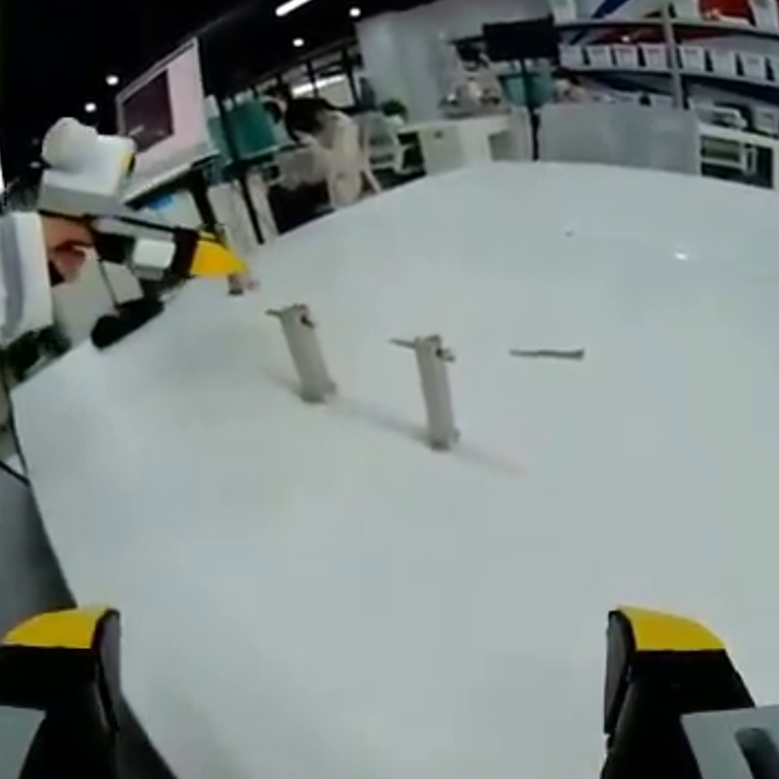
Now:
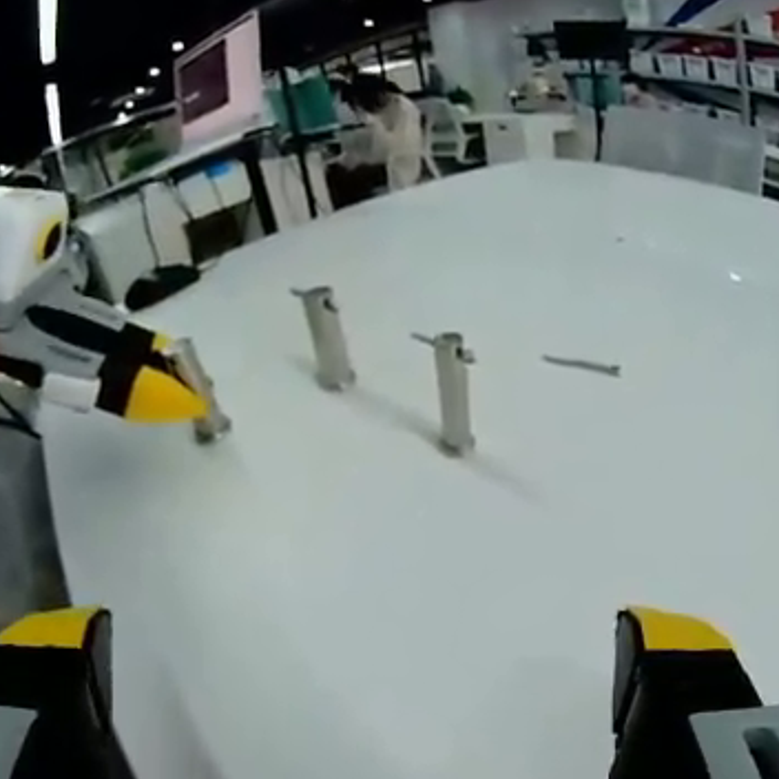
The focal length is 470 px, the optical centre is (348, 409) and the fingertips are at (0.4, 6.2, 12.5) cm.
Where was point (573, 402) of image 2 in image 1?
[546, 390]
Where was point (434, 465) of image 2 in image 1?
[421, 462]
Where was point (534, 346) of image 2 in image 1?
[500, 341]
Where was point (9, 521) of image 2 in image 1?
[7, 560]
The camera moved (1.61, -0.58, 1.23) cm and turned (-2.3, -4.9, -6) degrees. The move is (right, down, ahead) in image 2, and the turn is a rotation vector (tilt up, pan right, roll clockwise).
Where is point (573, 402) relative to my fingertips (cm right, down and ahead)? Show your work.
In image 1: (546, 390)
Lens distortion: too large to triangulate
Depth by eye ≈ 24.5 cm
Right of the camera ≈ 12.8 cm
Down from the camera ≈ -0.4 cm
From the fingertips = (right, down, depth) - fingertips = (12.8, -0.4, 24.5) - (0.4, 6.2, 12.5) = (12.4, -6.6, 12.0) cm
Would closing now pinch that exact spot? no
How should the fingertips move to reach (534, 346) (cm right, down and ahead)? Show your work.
In image 1: (500, 341)
Lens distortion: too large to triangulate
Depth by eye ≈ 30.0 cm
Right of the camera ≈ 12.6 cm
Down from the camera ≈ -4.3 cm
From the fingertips = (right, down, depth) - fingertips = (12.6, -4.3, 30.0) - (0.4, 6.2, 12.5) = (12.2, -10.5, 17.5) cm
Would closing now pinch that exact spot? no
